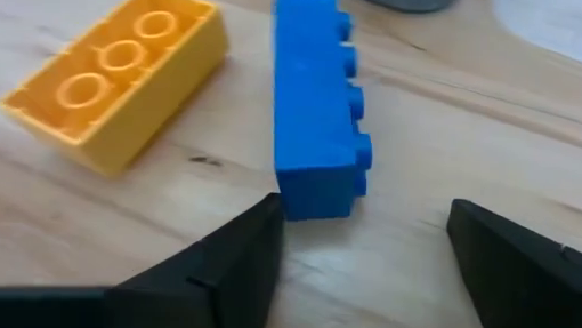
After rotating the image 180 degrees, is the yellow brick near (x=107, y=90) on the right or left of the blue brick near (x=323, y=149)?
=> right
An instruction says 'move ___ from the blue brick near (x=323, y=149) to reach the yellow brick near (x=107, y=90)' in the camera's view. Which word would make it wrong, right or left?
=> right
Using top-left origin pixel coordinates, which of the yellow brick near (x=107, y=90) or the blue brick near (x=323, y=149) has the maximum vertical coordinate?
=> the blue brick
